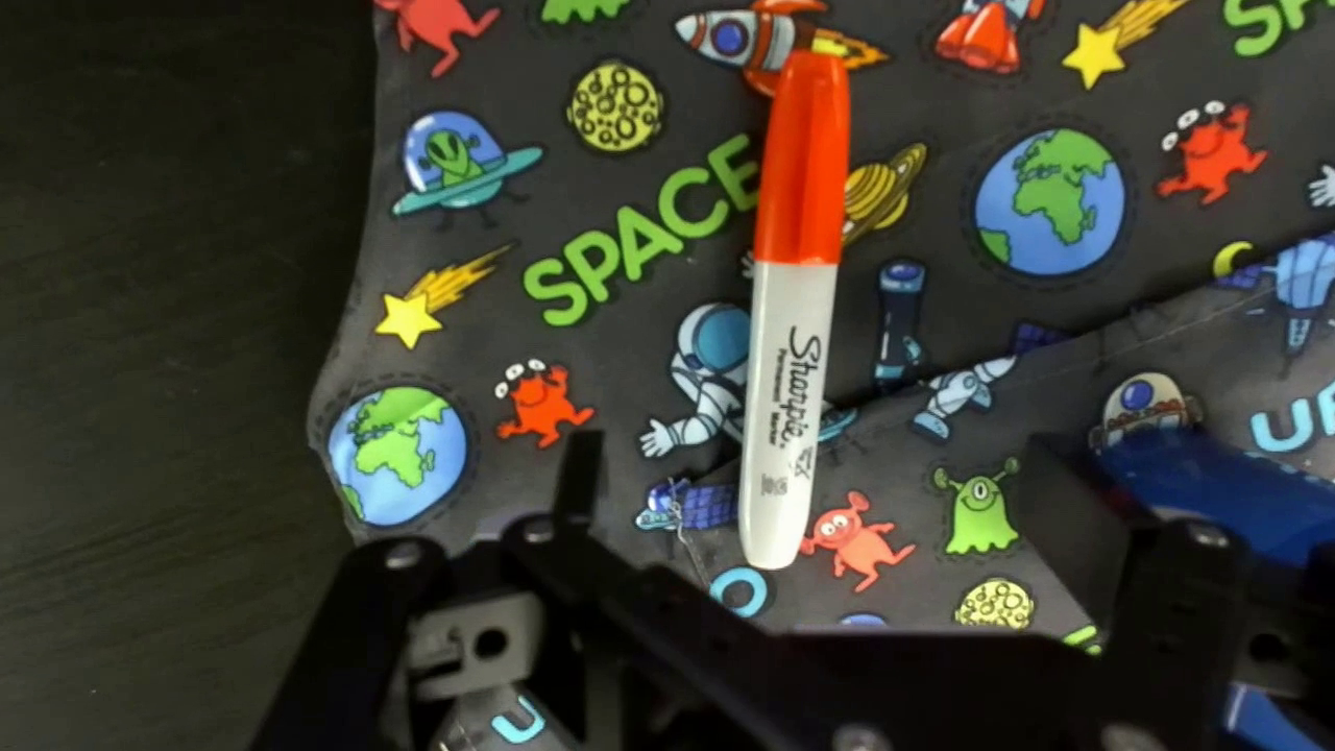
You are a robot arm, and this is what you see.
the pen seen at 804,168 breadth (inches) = 0.8
